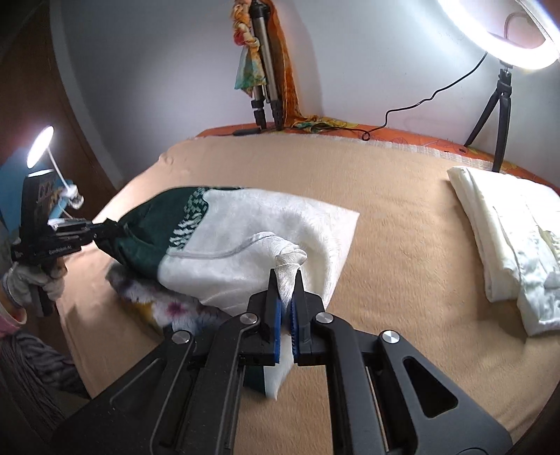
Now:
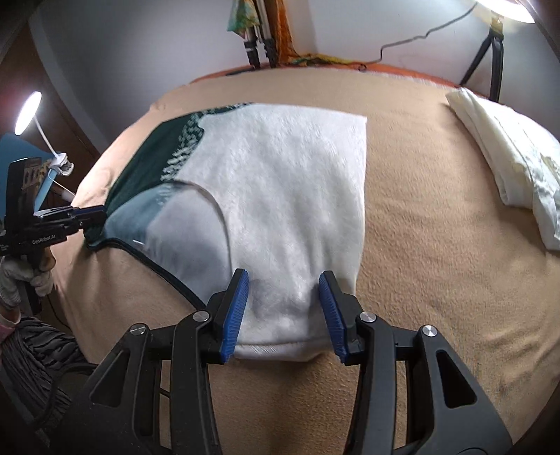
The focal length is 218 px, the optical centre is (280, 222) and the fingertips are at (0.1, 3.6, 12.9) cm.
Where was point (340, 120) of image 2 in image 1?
[332, 213]
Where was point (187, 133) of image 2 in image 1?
[192, 205]
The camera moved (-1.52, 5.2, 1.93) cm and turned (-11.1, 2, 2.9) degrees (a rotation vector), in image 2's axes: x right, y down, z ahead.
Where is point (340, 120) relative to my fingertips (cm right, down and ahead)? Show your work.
Match in image 1: (332, 213)
Lens distortion: too large to triangulate
Depth: about 17.9 cm
Right of the camera: about 5.4 cm
Down from the camera: about -9.5 cm
Offset = (right, down, depth) - fingertips = (5.4, -9.5, 17.9) - (0.1, 3.6, 12.9) = (5.3, -13.1, 5.0) cm
Would the fingertips close on that exact spot? no
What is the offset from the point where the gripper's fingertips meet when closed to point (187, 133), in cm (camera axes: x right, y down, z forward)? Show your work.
Match in image 1: (192, 205)
Lens distortion: too large to triangulate
Depth: about 22.5 cm
Right of the camera: about -11.1 cm
Down from the camera: about -10.6 cm
Offset = (right, down, depth) - fingertips = (-11.1, -10.6, 22.5) - (0.1, 3.6, 12.9) = (-11.2, -14.2, 9.6) cm
Would the fingertips close on that exact spot? no
